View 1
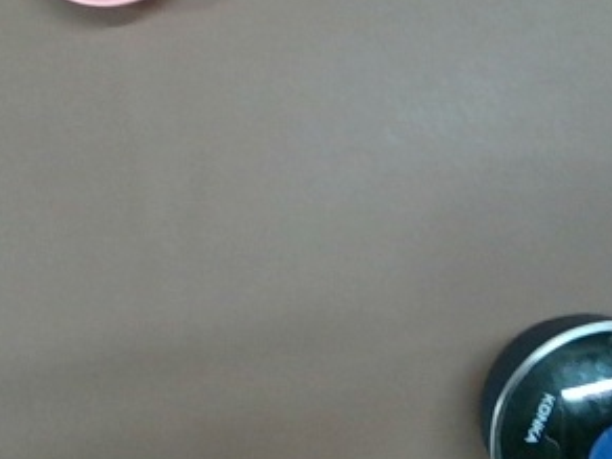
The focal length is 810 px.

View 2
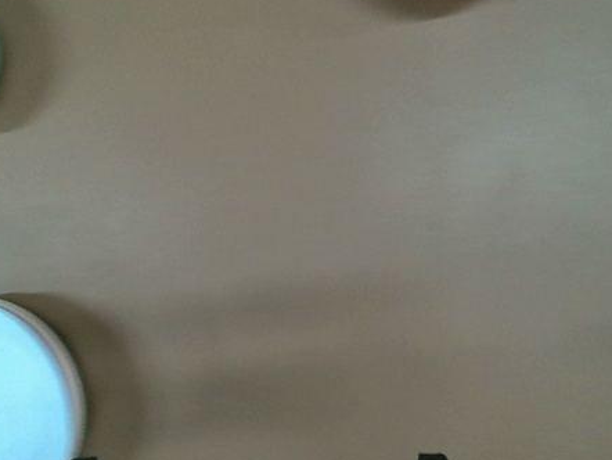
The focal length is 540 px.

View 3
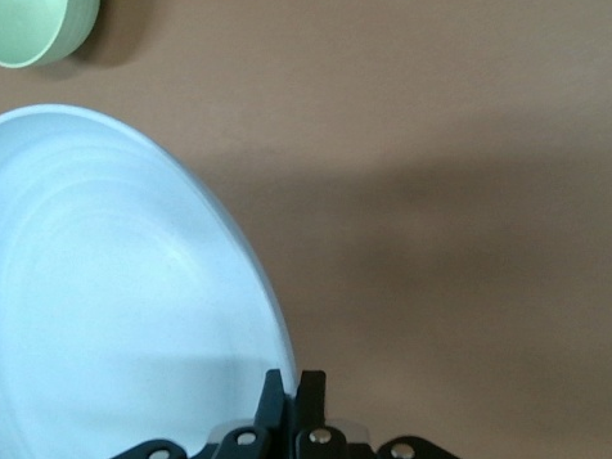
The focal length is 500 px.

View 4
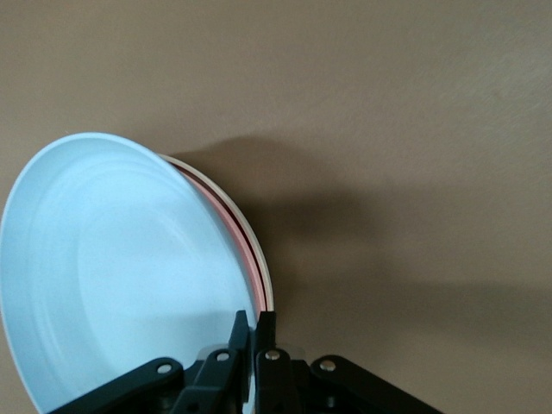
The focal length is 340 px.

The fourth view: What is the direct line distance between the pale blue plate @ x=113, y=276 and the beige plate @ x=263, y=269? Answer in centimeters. 10.8 centimetres
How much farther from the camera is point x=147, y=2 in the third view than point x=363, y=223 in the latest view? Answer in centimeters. 20.8 centimetres
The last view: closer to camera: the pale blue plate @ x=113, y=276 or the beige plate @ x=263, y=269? The beige plate
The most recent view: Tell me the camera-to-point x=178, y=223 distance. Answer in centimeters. 19.2 centimetres
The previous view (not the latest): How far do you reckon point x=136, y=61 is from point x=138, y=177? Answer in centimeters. 25.8 centimetres
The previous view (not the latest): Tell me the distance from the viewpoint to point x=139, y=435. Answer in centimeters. 21.7 centimetres
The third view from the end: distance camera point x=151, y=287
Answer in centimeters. 45.6 centimetres
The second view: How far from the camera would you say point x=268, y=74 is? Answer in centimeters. 44.0 centimetres
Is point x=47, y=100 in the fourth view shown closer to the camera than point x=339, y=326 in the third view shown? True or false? True
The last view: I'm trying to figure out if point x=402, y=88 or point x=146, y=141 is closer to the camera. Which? Point x=402, y=88
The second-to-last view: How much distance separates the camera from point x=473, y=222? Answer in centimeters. 31.2 centimetres
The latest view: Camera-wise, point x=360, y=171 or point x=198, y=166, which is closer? Point x=360, y=171
